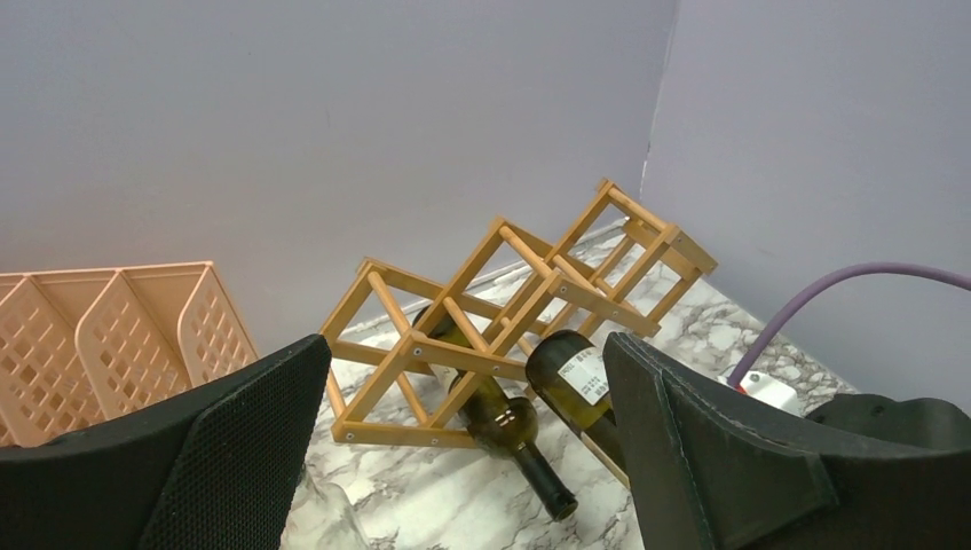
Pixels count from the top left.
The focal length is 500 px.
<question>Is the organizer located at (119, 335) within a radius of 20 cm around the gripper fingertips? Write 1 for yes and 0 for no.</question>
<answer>0</answer>
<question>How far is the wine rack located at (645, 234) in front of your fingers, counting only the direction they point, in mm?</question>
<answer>309 mm</answer>
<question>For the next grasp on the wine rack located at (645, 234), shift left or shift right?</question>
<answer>right</answer>
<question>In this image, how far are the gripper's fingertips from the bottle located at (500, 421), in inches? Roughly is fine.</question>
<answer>15 in</answer>
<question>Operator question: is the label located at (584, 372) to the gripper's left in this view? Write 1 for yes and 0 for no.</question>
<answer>0</answer>
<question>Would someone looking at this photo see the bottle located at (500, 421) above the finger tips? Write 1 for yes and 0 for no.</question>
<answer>0</answer>
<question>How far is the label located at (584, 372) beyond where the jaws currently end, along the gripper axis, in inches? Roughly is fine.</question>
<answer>6 in</answer>
